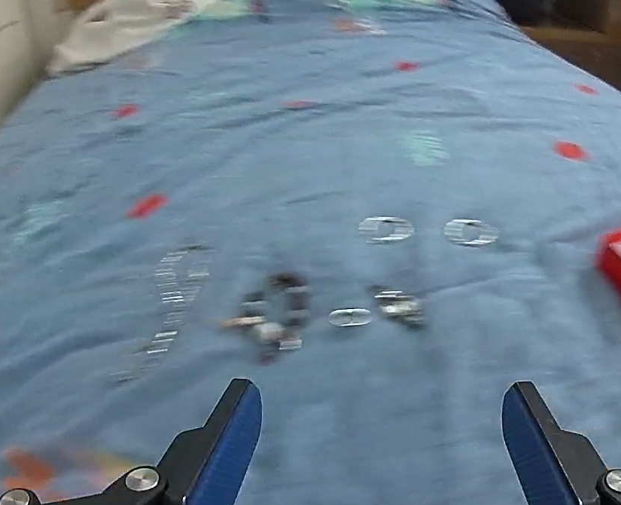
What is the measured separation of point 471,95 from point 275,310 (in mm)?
534

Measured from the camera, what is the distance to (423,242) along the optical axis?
431mm

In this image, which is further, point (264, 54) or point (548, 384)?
point (264, 54)

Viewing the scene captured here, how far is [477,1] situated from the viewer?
1.237 m

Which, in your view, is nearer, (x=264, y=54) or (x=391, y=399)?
(x=391, y=399)

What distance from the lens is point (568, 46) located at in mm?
1428

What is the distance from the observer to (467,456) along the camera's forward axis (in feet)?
0.883

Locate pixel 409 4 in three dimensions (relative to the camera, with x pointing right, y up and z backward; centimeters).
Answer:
(26.5, 72.9, -119.9)

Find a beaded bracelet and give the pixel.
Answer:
[275,316]

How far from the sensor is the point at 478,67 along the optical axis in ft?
2.672

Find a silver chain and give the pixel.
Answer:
[168, 305]

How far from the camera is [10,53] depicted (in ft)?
4.693

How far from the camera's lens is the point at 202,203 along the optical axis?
20.64 inches

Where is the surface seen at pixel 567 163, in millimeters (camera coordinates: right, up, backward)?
(326, 118, -523)

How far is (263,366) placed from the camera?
0.346 metres

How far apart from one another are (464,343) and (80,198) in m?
0.521

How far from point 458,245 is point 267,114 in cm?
40.2

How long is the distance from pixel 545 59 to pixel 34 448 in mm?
1130
